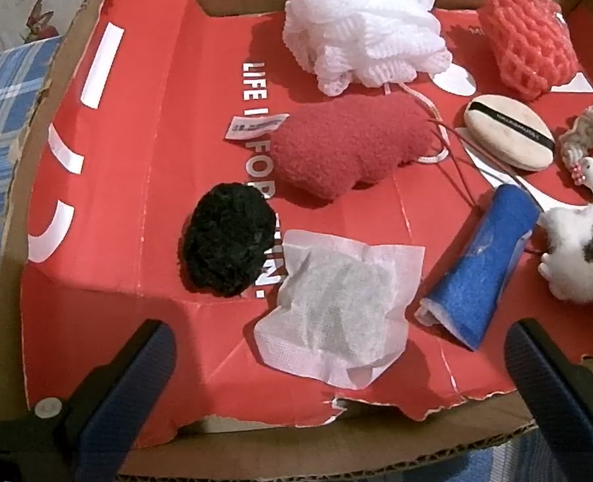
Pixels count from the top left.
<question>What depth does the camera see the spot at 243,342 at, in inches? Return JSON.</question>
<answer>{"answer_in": 6.0}</answer>
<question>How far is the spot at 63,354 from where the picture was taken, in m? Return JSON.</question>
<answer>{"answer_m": 0.119}</answer>
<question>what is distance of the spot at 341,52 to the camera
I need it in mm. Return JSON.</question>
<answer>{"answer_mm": 178}</answer>
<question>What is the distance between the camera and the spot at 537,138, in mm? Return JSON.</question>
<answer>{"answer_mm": 183}</answer>
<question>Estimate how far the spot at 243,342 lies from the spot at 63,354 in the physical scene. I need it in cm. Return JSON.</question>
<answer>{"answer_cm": 6.8}</answer>
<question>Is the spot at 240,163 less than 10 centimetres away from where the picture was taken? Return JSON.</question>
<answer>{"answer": false}</answer>
